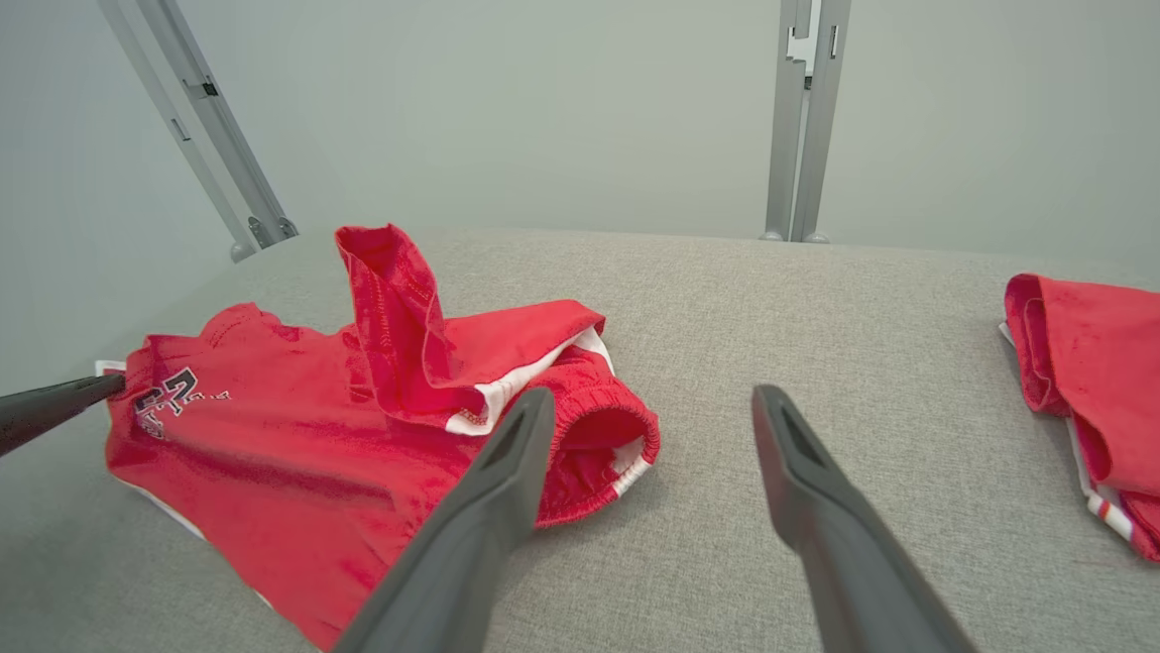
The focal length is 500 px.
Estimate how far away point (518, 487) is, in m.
0.084
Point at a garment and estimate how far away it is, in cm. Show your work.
Position in the image: (300, 435)
Edge pixels: (182, 520), (586, 308)
Span in the image = sqrt((586 - 182)^2 + (520 - 308)^2) = 456 px
Physical span ≈ 25.3 cm
Distance = focal length * physical span / span in the image = 500 * 25.3 / 456 = 27.7 cm
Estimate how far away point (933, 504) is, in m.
0.232
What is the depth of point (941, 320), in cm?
33.5
